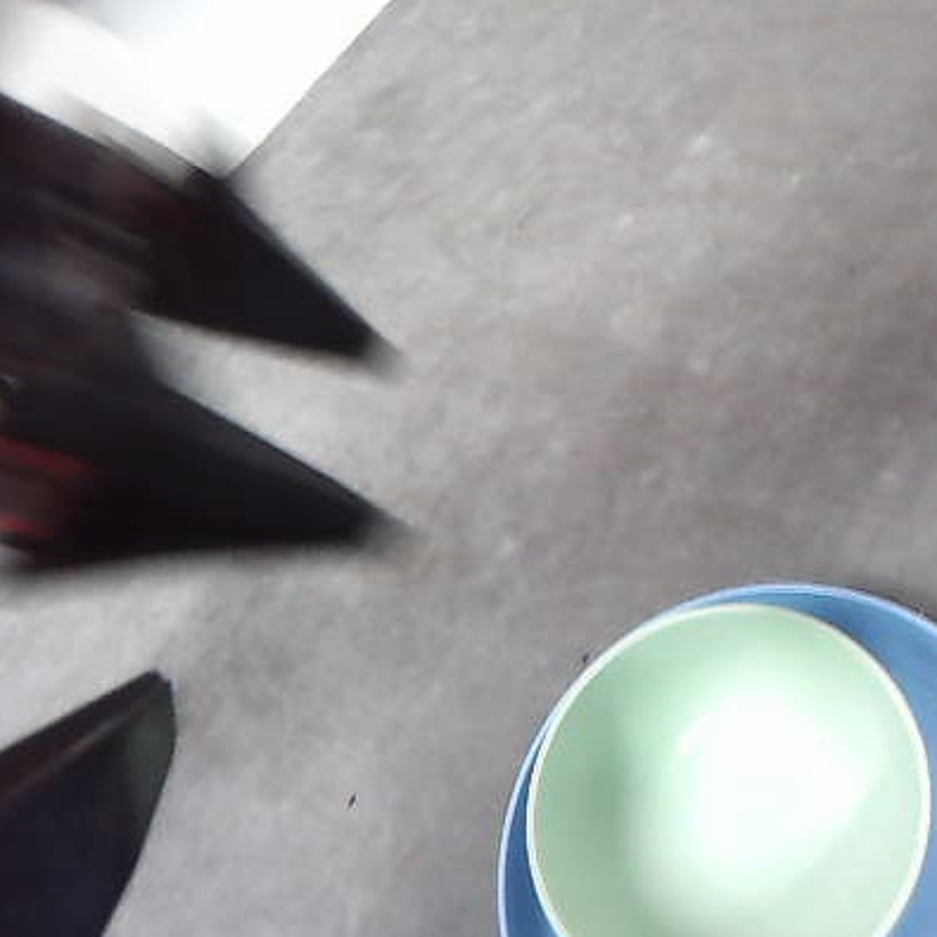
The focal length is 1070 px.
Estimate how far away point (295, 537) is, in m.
0.217
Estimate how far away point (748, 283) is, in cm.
56.6
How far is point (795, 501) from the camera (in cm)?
47.3
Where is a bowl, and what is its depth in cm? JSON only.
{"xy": [729, 805], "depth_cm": 39.8}
